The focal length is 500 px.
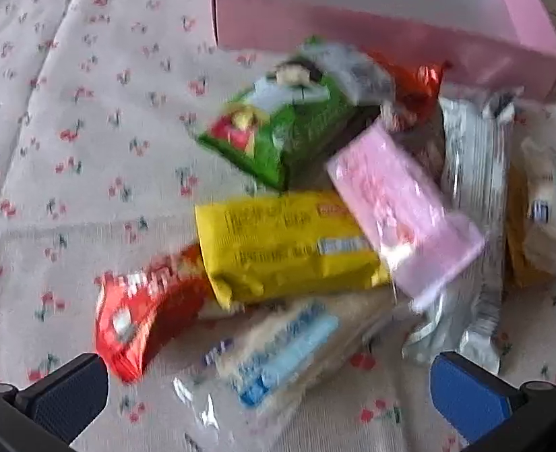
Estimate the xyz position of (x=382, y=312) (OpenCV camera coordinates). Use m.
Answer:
(0.047, 0.039, 0.221)

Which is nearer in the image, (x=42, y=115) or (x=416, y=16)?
(x=42, y=115)

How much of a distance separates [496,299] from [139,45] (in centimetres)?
29.2

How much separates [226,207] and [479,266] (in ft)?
0.399

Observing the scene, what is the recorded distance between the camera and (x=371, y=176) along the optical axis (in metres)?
0.229

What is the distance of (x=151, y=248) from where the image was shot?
0.828 ft

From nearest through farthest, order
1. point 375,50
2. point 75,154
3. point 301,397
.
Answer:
point 301,397, point 75,154, point 375,50

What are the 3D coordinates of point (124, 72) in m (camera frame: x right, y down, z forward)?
(-0.106, -0.107, 0.326)

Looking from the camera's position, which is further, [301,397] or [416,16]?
[416,16]

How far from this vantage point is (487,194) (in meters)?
0.229

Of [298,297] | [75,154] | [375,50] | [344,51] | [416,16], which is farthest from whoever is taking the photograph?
[416,16]

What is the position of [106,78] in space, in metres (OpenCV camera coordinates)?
(-0.118, -0.103, 0.324)

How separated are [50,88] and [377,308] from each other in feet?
0.864

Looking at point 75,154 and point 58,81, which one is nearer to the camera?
point 75,154

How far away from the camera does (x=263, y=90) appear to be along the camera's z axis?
257 mm

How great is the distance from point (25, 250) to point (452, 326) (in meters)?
0.223

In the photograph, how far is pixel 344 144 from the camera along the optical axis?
26.9cm

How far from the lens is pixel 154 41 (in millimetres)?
345

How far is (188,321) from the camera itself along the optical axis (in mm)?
220

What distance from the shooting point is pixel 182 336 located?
8.83 inches

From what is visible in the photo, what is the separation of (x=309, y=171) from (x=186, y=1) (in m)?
0.212

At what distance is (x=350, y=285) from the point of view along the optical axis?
0.220 metres

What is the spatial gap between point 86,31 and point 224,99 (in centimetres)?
14.6
